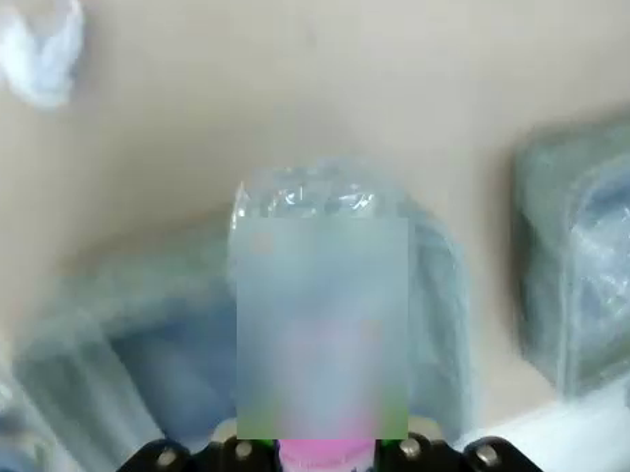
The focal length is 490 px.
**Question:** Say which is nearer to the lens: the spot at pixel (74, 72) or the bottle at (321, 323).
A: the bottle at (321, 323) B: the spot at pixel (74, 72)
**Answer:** A: the bottle at (321, 323)

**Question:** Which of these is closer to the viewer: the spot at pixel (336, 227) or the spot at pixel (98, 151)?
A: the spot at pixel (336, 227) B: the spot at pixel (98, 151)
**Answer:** A: the spot at pixel (336, 227)

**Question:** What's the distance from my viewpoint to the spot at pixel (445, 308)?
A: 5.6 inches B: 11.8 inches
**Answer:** B: 11.8 inches

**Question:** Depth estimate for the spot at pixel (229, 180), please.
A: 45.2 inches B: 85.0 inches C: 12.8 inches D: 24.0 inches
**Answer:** C: 12.8 inches

